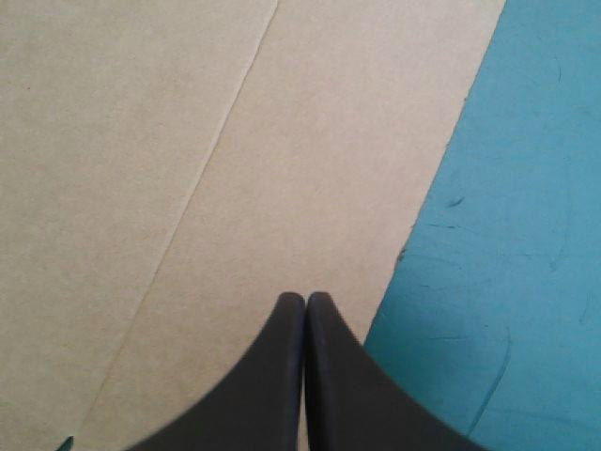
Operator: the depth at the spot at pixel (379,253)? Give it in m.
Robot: Approximately 0.200 m.
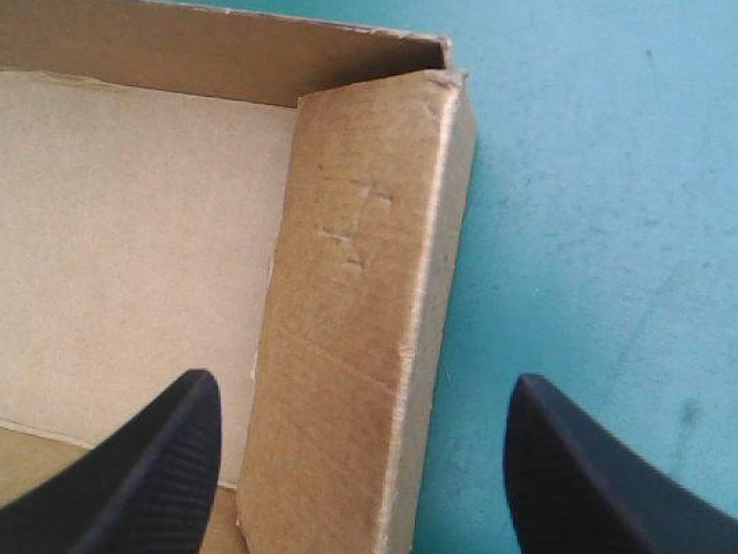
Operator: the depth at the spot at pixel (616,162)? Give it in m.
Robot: Approximately 0.271 m.
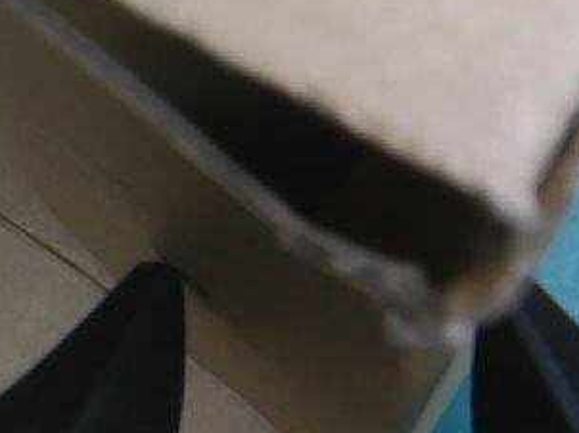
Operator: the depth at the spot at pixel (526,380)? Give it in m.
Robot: Approximately 0.098 m.
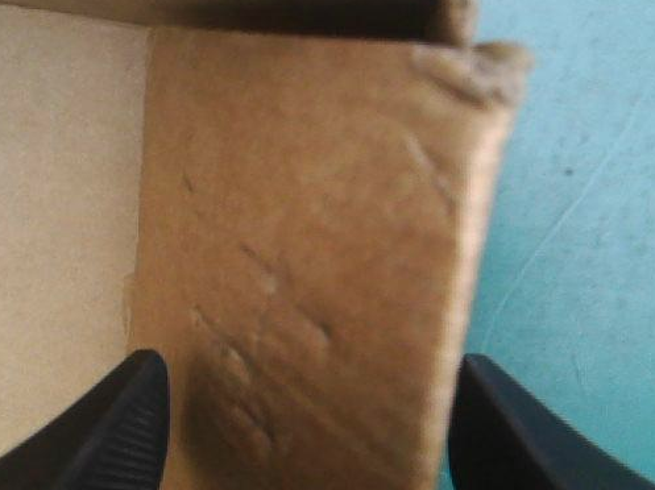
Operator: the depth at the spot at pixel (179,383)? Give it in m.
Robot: Approximately 0.135 m.
